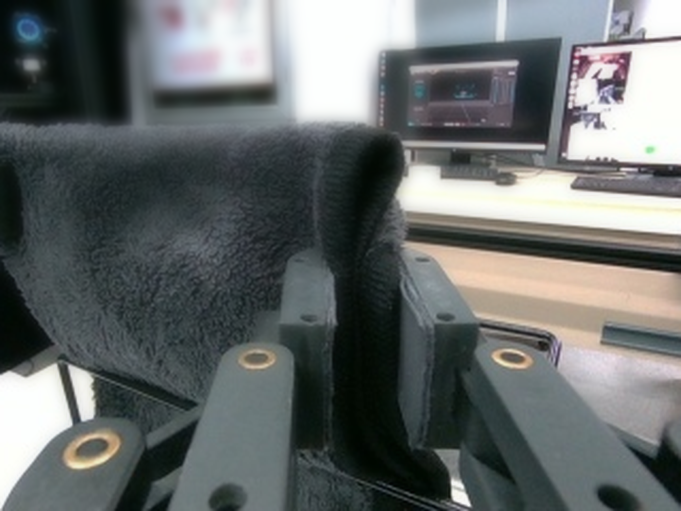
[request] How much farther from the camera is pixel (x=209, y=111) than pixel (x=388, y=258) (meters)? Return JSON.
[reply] {"answer_m": 1.483}
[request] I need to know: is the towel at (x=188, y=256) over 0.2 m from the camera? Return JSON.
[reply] {"answer": false}
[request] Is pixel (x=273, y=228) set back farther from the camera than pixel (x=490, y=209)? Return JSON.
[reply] {"answer": false}
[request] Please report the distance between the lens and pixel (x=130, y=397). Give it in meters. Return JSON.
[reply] {"answer_m": 0.165}
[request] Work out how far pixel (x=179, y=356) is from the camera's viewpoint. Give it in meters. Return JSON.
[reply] {"answer_m": 0.124}
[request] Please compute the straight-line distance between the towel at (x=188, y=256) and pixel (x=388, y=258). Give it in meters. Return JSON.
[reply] {"answer_m": 0.053}
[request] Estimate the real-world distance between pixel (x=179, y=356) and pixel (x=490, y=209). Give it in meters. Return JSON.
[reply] {"answer_m": 1.254}
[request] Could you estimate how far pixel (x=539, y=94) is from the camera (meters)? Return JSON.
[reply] {"answer_m": 1.532}
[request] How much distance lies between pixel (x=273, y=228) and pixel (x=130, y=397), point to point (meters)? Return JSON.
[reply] {"answer_m": 0.105}
